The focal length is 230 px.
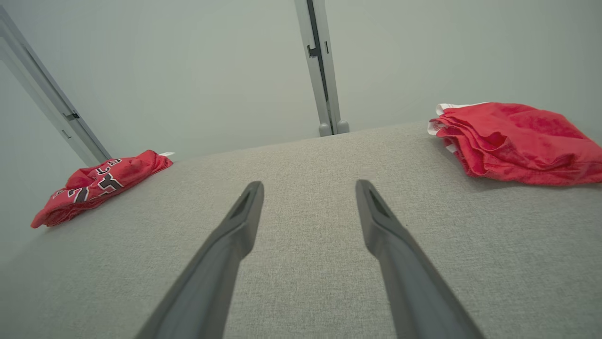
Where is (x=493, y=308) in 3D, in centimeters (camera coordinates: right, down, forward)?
(15.6, 11.2, 17.9)

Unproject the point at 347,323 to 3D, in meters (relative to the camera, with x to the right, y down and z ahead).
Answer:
(0.040, 0.132, 0.197)

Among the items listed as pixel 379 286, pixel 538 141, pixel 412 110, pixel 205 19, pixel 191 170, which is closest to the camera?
pixel 379 286

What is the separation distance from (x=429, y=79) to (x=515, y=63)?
25.2 centimetres

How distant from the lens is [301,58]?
2.441 feet

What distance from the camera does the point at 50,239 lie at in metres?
0.420

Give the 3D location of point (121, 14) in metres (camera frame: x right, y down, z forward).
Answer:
(-0.579, -0.501, 0.715)

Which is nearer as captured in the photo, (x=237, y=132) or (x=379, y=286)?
(x=379, y=286)

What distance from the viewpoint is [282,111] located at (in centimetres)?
85.1

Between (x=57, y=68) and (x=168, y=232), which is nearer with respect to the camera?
(x=168, y=232)

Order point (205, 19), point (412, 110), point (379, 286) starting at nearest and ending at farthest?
point (379, 286) < point (205, 19) < point (412, 110)

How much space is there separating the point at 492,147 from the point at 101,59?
44.98 inches

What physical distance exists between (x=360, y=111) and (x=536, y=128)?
546 millimetres

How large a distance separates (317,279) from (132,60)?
0.966 metres

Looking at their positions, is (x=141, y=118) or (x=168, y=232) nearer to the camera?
(x=168, y=232)

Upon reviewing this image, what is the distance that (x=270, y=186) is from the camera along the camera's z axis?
371mm

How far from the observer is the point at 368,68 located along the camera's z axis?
2.425 feet

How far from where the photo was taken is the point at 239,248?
0.080 metres

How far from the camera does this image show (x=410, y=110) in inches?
31.41

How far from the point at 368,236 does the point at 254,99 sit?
2.691 ft

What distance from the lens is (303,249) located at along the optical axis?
0.261m

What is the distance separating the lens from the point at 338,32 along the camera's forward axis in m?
0.692

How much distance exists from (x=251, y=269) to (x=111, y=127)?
106.6 centimetres
